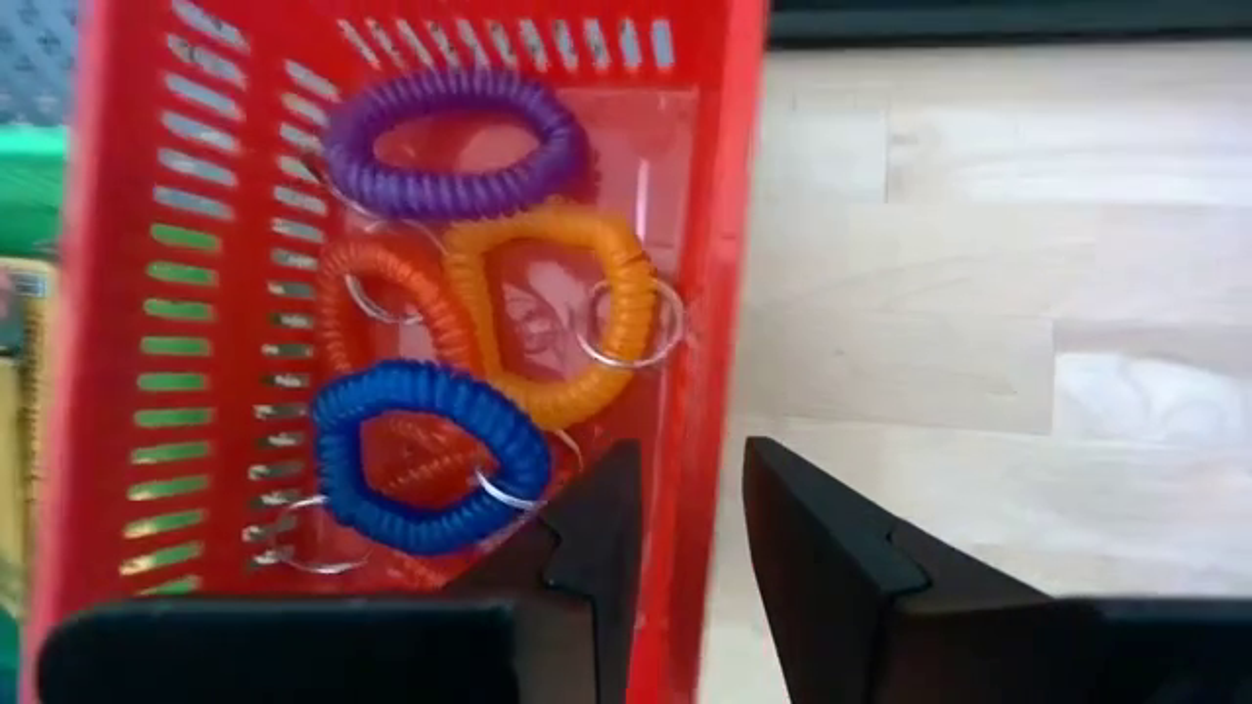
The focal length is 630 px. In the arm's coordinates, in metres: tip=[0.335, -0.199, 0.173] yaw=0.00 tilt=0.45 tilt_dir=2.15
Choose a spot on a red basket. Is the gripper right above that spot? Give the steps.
Red basket: pixel (180, 394)
Where the gripper would land: (690, 461)
Gap right in the picture ≈ -0.101 m
Gap up in the picture ≈ 0.010 m
Picture right, in the arm's axes = (cos(yaw), sin(yaw)) = (cos(0.00), sin(0.00)) = (1.000, 0.000)
Picture up, in the arm's axes = (-sin(yaw), cos(yaw)) = (0.000, 1.000)
Move = gap right × picture right + gap up × picture up = -0.101 × (1.000, 0.000) + 0.010 × (0.000, 1.000) = (-0.101, 0.010) m
New position = tip + move = (0.335, -0.199) + (-0.101, 0.010) = (0.234, -0.189) m
Length of the move = √((-0.101)² + 0.010²) = 0.101 m
Lined up (within 0.02 m)? 0.101 ≥ 0.02, so no
